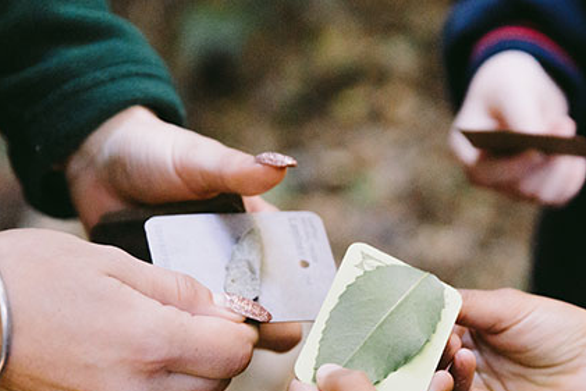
farther from camera: the white card near <279, 266> or the surface at <35, 366>? Tell me briefly. The white card near <279, 266> is further away.
What's the camera depth reading for the surface at <32, 276>? Tell me briefly. It's roughly 15.4 inches from the lens.
Check: the pale green paper square nearer than 33 inches to camera? Return a boolean. true
Find the depth of the surface at <16, 288>. Tell me briefly. Approximately 15.2 inches.
the camera and the surface at <132, 333> less than 30 inches apart? Return a boolean. true
